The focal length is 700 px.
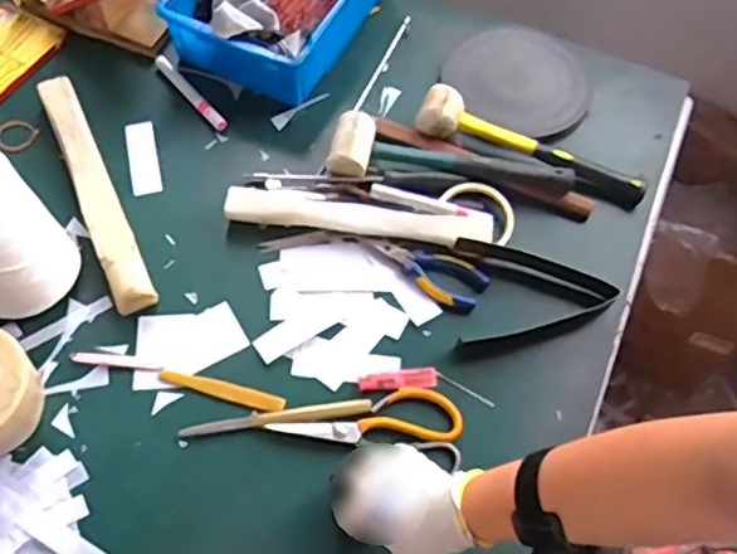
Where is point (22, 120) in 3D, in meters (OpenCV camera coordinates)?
(-0.433, -0.196, 0.880)

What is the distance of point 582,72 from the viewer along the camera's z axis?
95.8cm

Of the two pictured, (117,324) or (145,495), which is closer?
(145,495)

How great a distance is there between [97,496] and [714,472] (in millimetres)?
528

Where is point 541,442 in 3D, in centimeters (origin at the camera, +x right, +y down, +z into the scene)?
(17.6, 16.9, 71.8)

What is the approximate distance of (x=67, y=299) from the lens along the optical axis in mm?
753

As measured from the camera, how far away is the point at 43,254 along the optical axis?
714 mm

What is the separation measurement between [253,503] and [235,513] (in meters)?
0.018

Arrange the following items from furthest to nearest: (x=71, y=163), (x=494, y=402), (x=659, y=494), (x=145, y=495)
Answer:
(x=71, y=163), (x=494, y=402), (x=145, y=495), (x=659, y=494)

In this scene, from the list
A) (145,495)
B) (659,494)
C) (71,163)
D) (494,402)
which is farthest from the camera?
(71,163)

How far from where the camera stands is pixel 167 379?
2.351ft

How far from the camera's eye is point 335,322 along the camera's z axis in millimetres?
758

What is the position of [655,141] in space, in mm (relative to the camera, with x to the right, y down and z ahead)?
(375, -176, 918)

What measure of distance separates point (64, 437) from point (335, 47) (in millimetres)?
577

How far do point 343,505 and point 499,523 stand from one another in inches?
6.75

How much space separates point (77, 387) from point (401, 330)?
0.337m

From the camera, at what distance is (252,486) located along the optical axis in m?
0.669

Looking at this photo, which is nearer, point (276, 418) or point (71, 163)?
point (276, 418)

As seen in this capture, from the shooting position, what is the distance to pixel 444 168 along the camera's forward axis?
0.846 m

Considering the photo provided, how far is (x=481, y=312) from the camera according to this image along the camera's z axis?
770 mm

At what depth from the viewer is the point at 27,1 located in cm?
95.4

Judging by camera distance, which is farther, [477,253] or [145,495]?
[477,253]

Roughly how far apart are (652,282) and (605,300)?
0.548m
